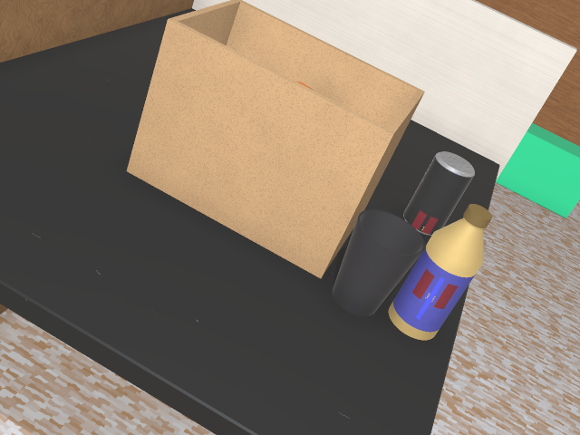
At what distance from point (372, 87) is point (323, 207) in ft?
0.71

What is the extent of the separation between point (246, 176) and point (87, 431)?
717 mm

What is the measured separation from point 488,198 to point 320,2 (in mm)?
552

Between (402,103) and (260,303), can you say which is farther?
(402,103)

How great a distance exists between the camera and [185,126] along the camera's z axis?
0.85m

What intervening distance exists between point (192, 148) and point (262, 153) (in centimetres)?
9.6

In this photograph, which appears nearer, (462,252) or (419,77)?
(462,252)

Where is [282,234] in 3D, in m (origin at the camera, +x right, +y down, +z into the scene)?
(-0.010, 0.022, 0.861)

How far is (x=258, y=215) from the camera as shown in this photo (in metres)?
0.86

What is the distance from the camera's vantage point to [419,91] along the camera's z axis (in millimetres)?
913

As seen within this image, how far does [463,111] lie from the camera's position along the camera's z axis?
1.42 m

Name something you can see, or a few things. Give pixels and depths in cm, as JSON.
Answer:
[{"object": "bottle", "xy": [440, 275], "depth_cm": 78.7}, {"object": "cup", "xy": [375, 262], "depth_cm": 77.7}, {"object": "can", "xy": [439, 192], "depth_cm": 102.1}]

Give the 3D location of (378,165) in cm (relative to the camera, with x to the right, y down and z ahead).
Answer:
(10.3, -6.1, 78.3)

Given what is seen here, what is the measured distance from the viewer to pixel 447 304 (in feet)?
2.65

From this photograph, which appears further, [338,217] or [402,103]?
[402,103]

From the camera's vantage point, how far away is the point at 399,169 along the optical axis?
4.048 ft

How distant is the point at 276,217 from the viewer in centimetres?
85.3

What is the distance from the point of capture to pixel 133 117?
3.396ft
